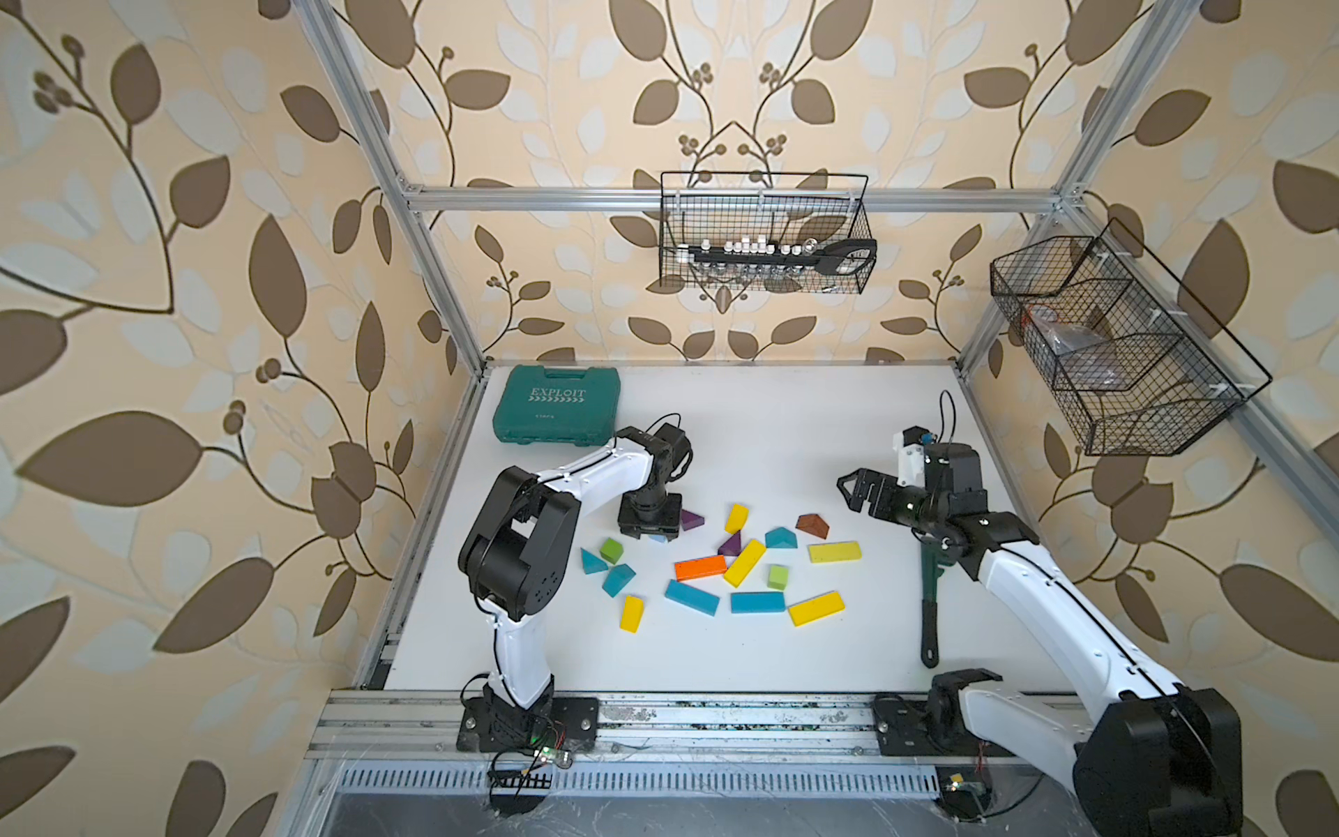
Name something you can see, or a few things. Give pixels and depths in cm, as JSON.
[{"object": "teal triangle block", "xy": [591, 565], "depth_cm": 89.6}, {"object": "green cube", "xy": [611, 551], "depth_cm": 92.5}, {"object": "teal long block", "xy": [753, 600], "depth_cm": 87.4}, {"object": "orange rectangular block", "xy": [697, 567], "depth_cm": 90.8}, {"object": "teal wedge block", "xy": [618, 578], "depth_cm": 87.9}, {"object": "teal house-shaped block", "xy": [777, 538], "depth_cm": 94.4}]
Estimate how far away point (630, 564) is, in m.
0.918
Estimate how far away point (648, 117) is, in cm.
84.5
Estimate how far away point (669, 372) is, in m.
1.223
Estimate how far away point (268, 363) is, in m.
0.667
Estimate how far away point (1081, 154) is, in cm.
86.3
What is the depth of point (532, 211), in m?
0.978
